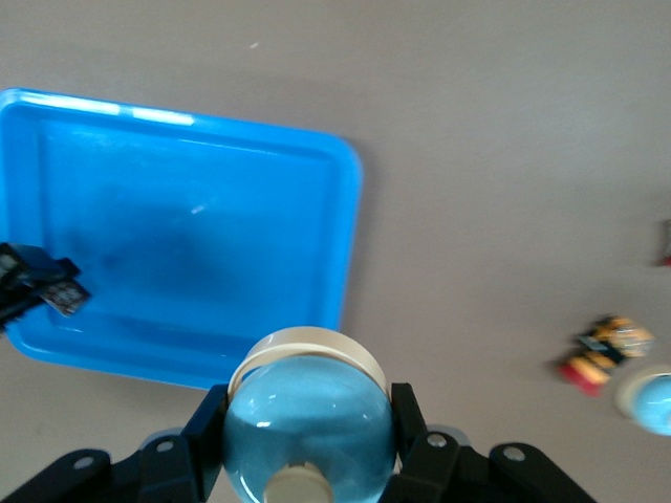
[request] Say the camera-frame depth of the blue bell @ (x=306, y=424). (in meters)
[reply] 0.118 m
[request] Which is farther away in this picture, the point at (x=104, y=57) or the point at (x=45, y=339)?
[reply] the point at (x=45, y=339)
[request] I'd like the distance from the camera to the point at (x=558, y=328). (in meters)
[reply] 0.400 m
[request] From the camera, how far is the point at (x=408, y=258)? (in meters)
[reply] 0.391 m
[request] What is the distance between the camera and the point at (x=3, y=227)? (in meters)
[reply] 0.379 m
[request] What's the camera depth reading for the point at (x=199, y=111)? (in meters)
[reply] 0.367 m
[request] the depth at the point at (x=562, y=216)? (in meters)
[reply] 0.370 m
